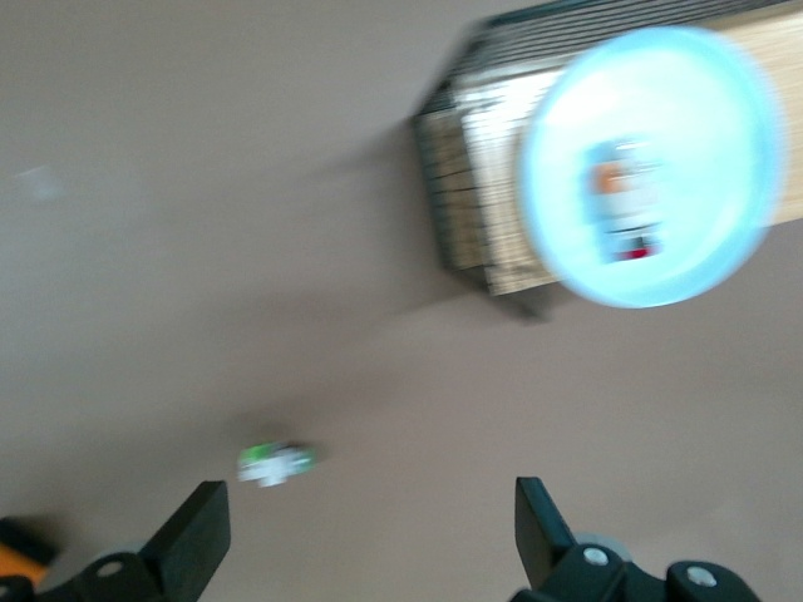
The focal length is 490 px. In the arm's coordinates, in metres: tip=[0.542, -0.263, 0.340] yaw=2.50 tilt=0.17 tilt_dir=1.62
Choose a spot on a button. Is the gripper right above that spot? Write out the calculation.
Button: pixel (621, 207)
Going straight down, the gripper lands at: (358, 293)
Error right in the picture ≈ 0.174 m
Error up in the picture ≈ 0.088 m
Picture right, in the arm's axes = (cos(yaw), sin(yaw)) = (cos(2.50), sin(2.50)) = (-0.801, 0.598)
Picture up, in the arm's axes = (-sin(yaw), cos(yaw)) = (-0.598, -0.801)
Move = error right · picture right + error up · picture up = 0.174 · (-0.801, 0.598) + 0.088 · (-0.598, -0.801) = (-0.192, 0.034) m
Goal = tip + move = (0.542, -0.263) + (-0.192, 0.034) = (0.350, -0.229) m
Length of the move = √((-0.192)² + 0.034²) = 0.195 m
Lined up (within 0.02 m)? 0.195 ≥ 0.02, so no
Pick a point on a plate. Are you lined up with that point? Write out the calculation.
Plate: pixel (703, 139)
Going straight down, the gripper lands at: (358, 293)
Error right in the picture ≈ 0.247 m
Error up in the picture ≈ 0.134 m
Picture right, in the arm's axes = (cos(yaw), sin(yaw)) = (cos(2.50), sin(2.50)) = (-0.801, 0.598)
Picture up, in the arm's axes = (-sin(yaw), cos(yaw)) = (-0.598, -0.801)
Move = error right · picture right + error up · picture up = 0.247 · (-0.801, 0.598) + 0.134 · (-0.598, -0.801) = (-0.278, 0.040) m
Goal = tip + move = (0.542, -0.263) + (-0.278, 0.040) = (0.264, -0.223) m
Length of the move = √((-0.278)² + 0.040²) = 0.281 m
Lined up (within 0.02 m)? 0.281 ≥ 0.02, so no
